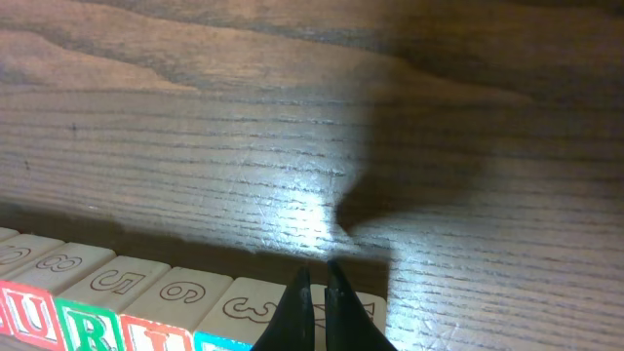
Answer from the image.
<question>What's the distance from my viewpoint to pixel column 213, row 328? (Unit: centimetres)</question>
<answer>10.3 centimetres</answer>
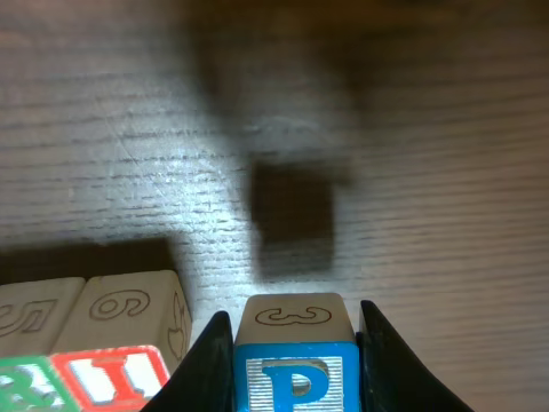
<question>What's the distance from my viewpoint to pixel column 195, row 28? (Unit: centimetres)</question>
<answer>8.7 centimetres</answer>
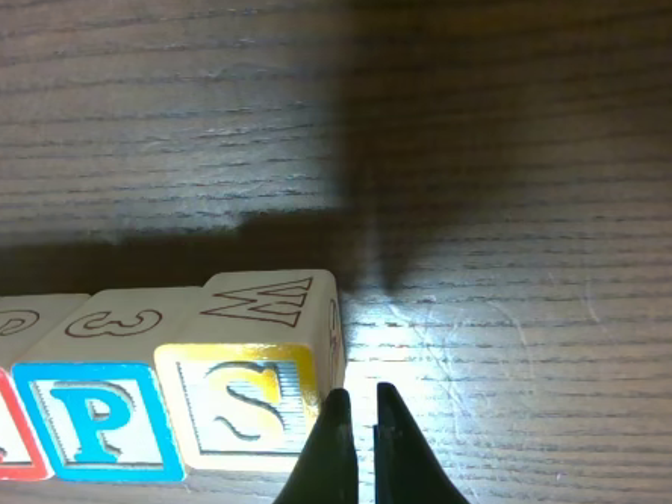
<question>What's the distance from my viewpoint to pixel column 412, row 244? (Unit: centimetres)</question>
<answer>10.7 centimetres</answer>
